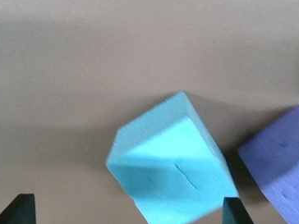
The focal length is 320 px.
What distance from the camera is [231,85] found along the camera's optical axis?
0.767 feet

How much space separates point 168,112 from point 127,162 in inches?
1.71

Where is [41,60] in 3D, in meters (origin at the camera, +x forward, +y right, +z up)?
(0.232, -0.079, 0.038)

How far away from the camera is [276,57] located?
226mm

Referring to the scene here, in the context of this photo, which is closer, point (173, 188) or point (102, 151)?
point (173, 188)

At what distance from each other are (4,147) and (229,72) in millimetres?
185

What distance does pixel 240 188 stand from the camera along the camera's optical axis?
261 mm

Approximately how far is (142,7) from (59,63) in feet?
0.241

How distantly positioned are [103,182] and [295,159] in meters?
0.146

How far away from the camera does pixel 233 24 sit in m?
0.220

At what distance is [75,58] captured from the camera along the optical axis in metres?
0.231

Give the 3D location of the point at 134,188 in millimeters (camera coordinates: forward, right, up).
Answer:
(192, -9, -46)

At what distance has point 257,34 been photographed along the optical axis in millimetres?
222

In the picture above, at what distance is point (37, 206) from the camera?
0.892 ft

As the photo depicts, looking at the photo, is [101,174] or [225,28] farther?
[101,174]

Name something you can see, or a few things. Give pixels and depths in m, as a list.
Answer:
- tilted light blue block (173, 175): 0.187 m

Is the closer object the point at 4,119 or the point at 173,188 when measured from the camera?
the point at 173,188

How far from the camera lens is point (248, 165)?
22.3cm
